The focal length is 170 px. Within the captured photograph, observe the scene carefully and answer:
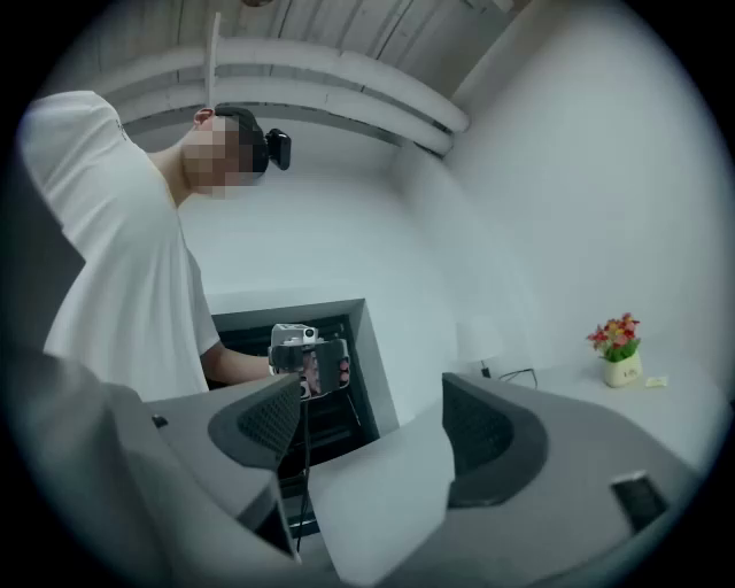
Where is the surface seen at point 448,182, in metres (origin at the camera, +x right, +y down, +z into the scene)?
(0.545, -0.737, 1.002)

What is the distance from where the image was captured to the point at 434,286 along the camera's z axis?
3.604ft

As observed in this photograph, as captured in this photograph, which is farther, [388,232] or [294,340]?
[388,232]

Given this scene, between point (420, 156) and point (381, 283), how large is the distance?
1.115 meters

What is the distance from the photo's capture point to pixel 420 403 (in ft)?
2.377

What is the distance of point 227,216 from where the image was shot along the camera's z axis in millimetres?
738

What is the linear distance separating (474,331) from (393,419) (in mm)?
535

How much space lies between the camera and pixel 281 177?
0.993 metres

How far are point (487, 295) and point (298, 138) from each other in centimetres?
172.4

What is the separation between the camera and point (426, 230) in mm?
1234

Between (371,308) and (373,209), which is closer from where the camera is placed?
(371,308)

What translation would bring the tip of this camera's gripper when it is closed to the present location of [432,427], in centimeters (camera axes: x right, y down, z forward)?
(25.3, 47.8, 43.3)

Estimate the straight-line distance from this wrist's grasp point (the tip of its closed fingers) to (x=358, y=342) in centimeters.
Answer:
86.6

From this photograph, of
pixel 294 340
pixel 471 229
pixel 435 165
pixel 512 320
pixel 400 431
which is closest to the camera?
pixel 294 340

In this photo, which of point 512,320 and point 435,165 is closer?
point 512,320

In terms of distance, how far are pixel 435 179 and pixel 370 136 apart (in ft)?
2.273

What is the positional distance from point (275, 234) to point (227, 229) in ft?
0.838

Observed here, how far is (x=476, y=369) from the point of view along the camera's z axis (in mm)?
929

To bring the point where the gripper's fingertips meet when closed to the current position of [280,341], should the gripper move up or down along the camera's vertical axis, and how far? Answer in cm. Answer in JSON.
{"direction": "down", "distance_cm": 4.4}

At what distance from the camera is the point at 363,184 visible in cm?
129.3

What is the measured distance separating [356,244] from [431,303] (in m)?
0.575

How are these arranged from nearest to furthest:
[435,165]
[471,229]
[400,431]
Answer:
[400,431] → [471,229] → [435,165]

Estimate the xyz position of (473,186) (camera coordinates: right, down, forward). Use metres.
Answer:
(0.763, -0.751, 1.028)

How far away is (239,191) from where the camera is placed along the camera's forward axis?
2.699 ft

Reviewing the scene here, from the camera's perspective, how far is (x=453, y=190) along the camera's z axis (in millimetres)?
986

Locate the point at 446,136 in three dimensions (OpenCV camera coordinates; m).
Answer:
(0.622, -1.233, 1.037)

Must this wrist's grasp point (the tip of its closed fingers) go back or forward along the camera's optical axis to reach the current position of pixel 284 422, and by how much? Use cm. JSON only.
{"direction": "back", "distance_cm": 4.1}
